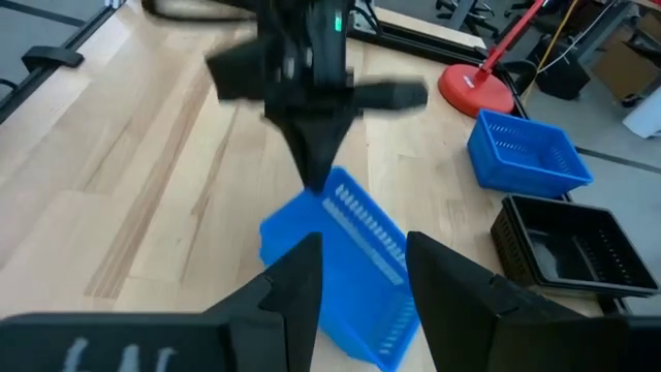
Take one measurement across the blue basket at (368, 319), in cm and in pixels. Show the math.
Real span ≈ 15.5 cm
Edge pixels: (292, 200), (412, 337)
Apparent span = √((412 − 292)² + (337 − 200)²) = 182 px
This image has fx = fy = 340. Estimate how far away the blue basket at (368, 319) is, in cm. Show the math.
Depth = focal length × real span / apparent span = 340 × 15.5 / 182 = 29.0 cm
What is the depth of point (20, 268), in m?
0.279
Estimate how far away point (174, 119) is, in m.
0.419
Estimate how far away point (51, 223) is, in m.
0.306
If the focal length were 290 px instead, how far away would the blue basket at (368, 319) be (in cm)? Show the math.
Depth = focal length × real span / apparent span = 290 × 15.5 / 182 = 24.7 cm
